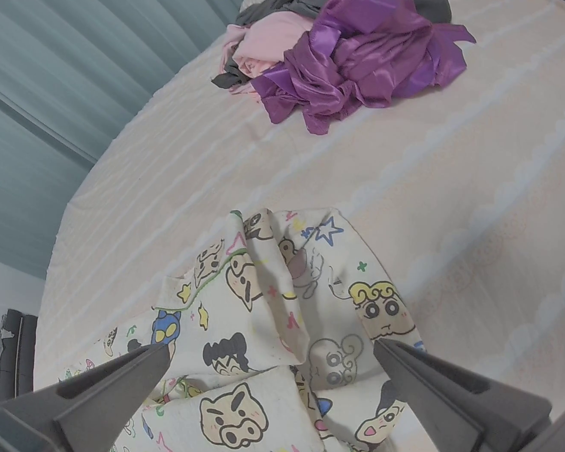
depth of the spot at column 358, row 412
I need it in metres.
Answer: Around 0.100m
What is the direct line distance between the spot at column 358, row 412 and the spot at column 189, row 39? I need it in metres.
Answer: Around 1.598m
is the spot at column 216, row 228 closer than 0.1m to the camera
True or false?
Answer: False
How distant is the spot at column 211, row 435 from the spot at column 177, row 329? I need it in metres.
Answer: Around 0.098m
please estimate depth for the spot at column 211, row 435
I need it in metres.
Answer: Around 0.112m
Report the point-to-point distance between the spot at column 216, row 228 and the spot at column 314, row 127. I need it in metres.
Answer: Around 0.158m
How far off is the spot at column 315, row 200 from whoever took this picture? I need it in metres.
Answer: Around 0.203m
